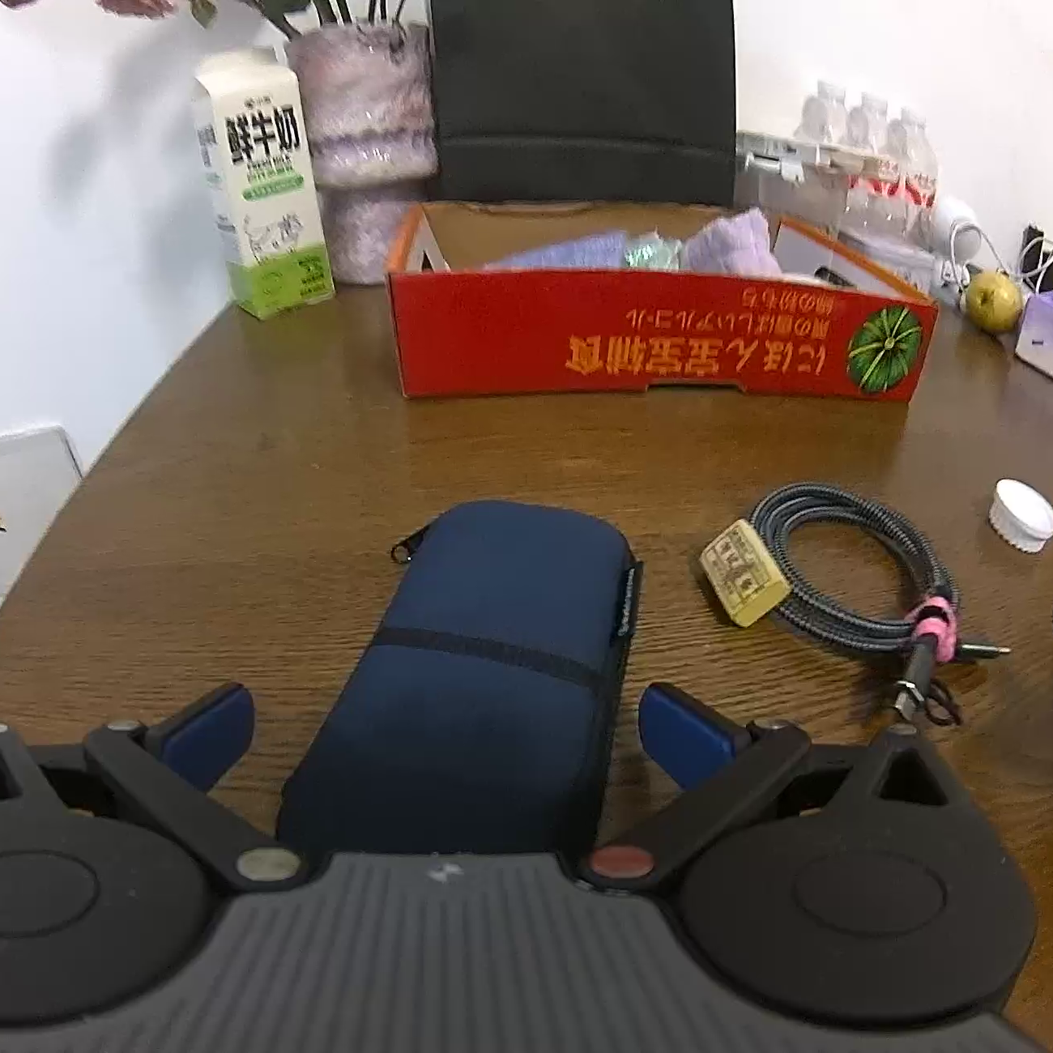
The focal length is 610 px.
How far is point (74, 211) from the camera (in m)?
0.530
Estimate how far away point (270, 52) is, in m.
0.360
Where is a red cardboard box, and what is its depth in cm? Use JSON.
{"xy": [475, 330], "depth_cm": 29.0}
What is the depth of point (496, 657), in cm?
14.8
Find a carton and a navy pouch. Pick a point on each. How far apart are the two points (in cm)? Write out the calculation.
Carton: at (255, 155), depth ≈ 38.0 cm
Navy pouch: at (466, 733), depth ≈ 13.1 cm
Offset across the image ≈ 37.2 cm
Depth offset = 38.0 - 13.1 = 24.9 cm
Straight-line distance = sqrt(offset across the image^2 + depth offset^2) = sqrt(37.2^2 + 24.9^2) = 44.8 cm
